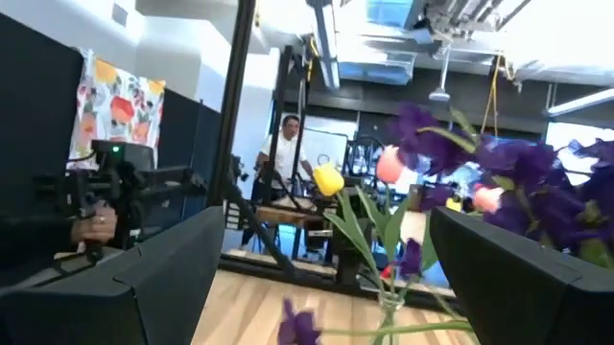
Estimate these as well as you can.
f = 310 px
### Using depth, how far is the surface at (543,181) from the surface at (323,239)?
473 mm

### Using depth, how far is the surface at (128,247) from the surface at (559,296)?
945 mm

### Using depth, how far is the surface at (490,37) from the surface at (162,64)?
3975 mm

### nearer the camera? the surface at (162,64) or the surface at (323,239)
the surface at (323,239)

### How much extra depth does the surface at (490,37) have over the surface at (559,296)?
3812 mm

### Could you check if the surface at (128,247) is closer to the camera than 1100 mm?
yes

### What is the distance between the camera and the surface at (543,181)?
182 mm

